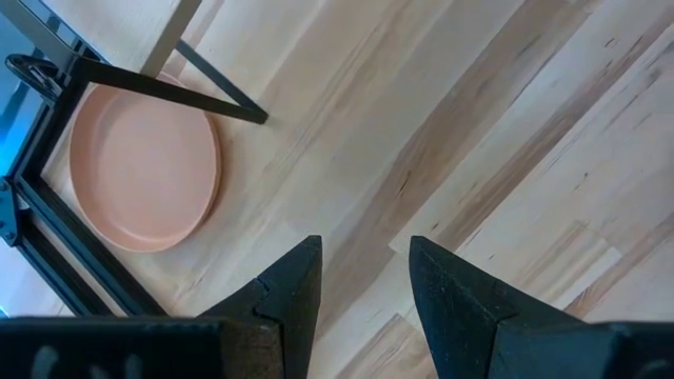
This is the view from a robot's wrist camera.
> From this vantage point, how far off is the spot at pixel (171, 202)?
The camera is 0.354 metres from the spot at pixel (171, 202).
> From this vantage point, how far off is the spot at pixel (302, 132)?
The camera is 0.312 metres from the spot at pixel (302, 132).
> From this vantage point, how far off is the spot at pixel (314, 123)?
The camera is 0.308 metres from the spot at pixel (314, 123).
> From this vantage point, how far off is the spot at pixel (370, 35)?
The camera is 0.289 metres from the spot at pixel (370, 35).
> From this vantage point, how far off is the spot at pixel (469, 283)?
The camera is 0.072 metres from the spot at pixel (469, 283).
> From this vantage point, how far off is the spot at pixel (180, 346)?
The camera is 0.034 metres from the spot at pixel (180, 346).
